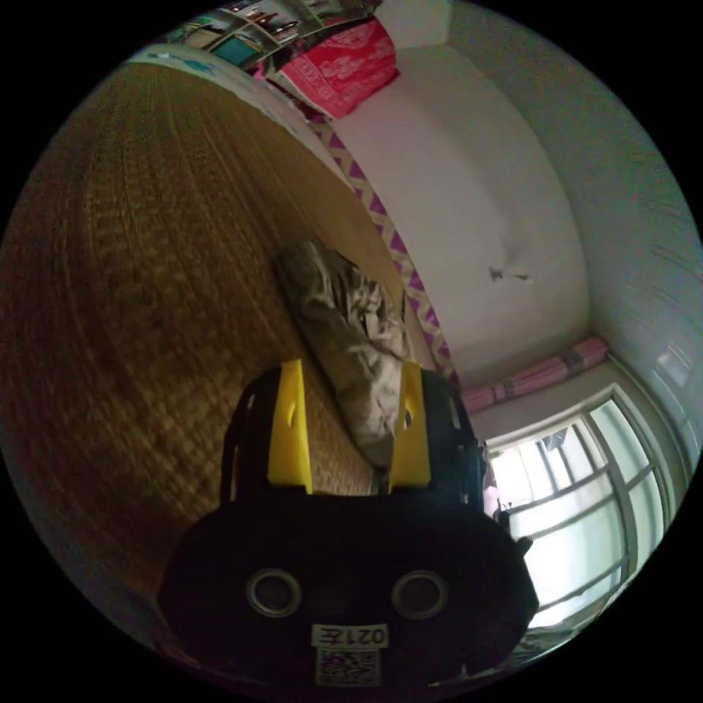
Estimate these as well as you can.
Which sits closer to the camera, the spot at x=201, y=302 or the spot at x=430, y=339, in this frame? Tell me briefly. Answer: That's the spot at x=201, y=302.
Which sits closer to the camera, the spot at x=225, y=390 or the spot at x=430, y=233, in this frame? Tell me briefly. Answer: That's the spot at x=225, y=390.
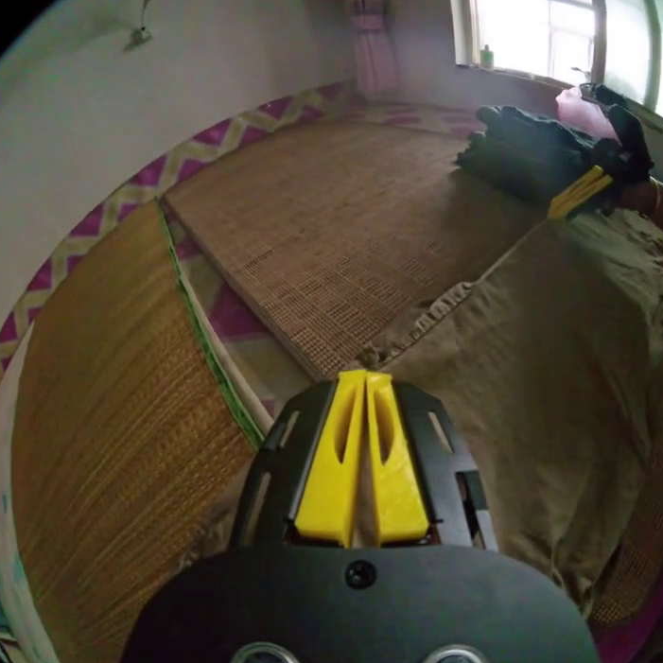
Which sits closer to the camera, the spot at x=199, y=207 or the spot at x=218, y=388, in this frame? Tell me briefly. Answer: That's the spot at x=218, y=388.
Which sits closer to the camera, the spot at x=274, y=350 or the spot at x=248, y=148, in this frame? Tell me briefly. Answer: That's the spot at x=274, y=350.
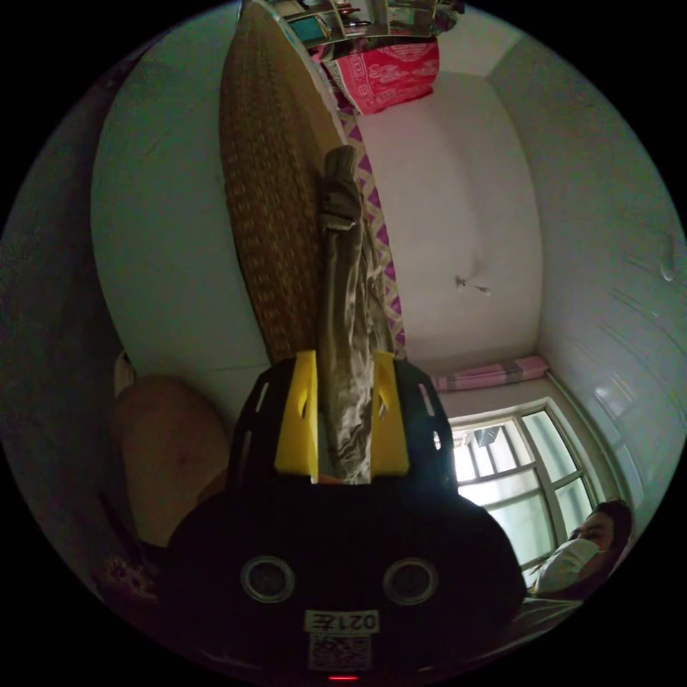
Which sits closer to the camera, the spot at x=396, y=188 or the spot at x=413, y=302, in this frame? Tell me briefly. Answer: That's the spot at x=396, y=188.
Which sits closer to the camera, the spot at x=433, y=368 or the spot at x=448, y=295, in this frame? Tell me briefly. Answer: That's the spot at x=448, y=295.
